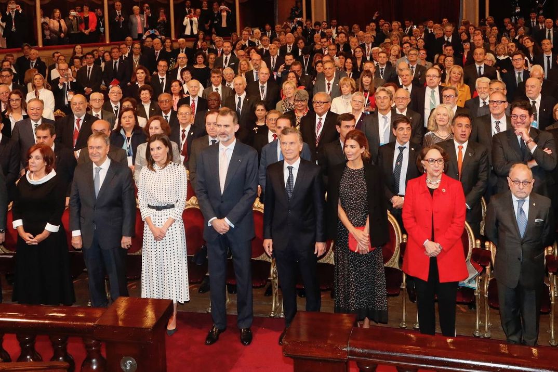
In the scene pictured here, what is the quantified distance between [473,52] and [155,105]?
203 inches

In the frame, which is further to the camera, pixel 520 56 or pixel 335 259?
pixel 520 56

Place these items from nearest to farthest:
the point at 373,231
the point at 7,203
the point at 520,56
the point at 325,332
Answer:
the point at 325,332 → the point at 373,231 → the point at 7,203 → the point at 520,56

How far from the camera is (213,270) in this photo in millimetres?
4637

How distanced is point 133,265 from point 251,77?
16.6 ft

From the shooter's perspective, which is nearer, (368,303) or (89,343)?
(89,343)

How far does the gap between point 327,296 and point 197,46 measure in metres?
9.52

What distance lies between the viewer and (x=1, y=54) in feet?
46.9

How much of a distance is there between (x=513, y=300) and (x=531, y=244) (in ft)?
1.29

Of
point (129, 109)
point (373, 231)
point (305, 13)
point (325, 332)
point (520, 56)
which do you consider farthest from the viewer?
point (305, 13)

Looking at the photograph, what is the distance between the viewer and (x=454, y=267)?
13.6 feet

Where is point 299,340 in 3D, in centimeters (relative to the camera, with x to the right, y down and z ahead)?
(6, 48, 204)

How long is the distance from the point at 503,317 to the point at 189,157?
10.2 ft

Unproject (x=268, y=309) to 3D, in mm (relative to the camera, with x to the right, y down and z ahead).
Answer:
(-86, 993, 5227)

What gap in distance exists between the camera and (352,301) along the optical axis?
4391 millimetres

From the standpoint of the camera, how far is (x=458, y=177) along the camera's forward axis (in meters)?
5.35

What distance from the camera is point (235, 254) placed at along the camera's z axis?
15.2 ft

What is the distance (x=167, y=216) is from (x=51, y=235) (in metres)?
0.95

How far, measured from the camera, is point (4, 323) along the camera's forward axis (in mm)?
2299

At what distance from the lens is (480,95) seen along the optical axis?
6.85m

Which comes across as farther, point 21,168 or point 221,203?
point 21,168

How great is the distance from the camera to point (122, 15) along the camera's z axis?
16.6 metres

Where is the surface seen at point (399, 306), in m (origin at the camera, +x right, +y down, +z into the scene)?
(0.97, 0.96, 5.21)
